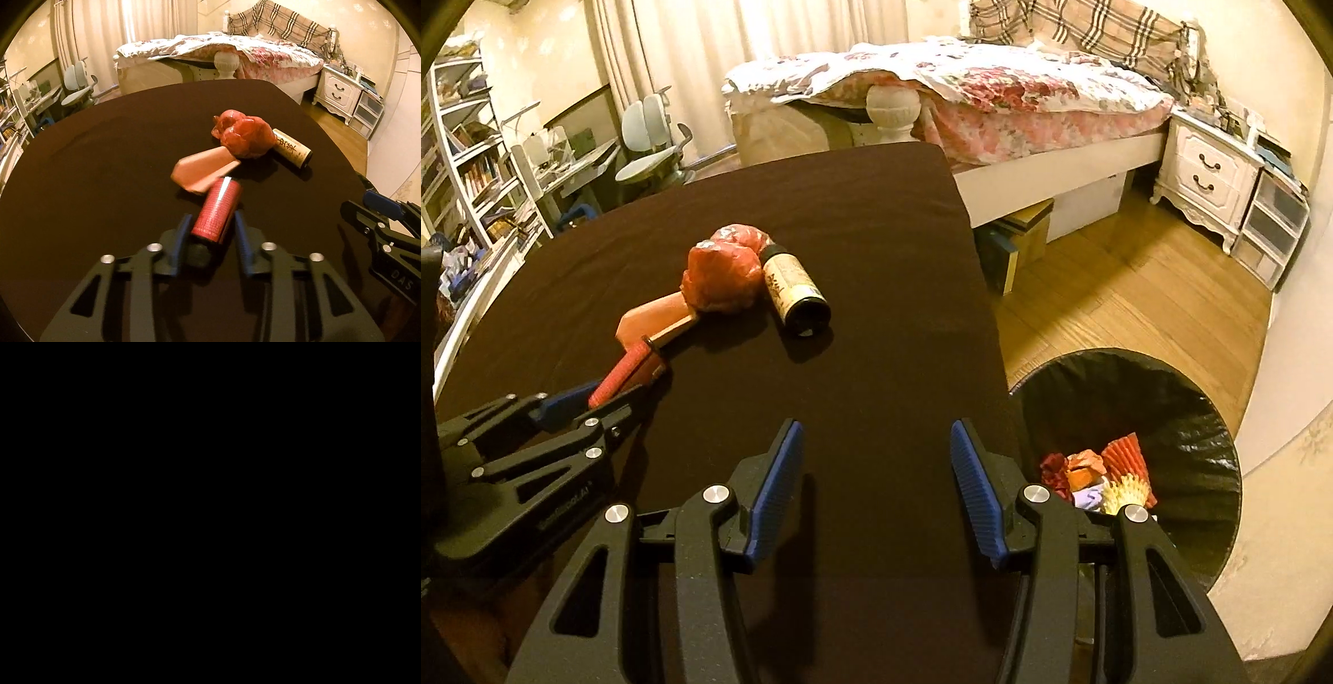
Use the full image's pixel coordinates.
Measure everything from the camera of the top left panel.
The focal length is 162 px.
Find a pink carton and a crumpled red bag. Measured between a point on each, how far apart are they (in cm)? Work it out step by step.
Pink carton: at (204, 168), depth: about 13.9 cm
Crumpled red bag: at (244, 138), depth: about 14.0 cm
Gap across the image: about 4.6 cm
Depth gap = 14.0 - 13.9 = 0.1 cm
Total distance = sqrt(gap across the image^2 + depth gap^2) = sqrt(4.6^2 + 0.1^2) = 4.6 cm
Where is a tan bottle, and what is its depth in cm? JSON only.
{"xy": [292, 151], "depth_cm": 14.8}
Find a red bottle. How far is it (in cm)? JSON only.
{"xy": [217, 210], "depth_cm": 10.6}
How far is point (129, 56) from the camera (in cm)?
94.9
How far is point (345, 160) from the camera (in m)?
0.164
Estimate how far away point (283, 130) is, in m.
0.199
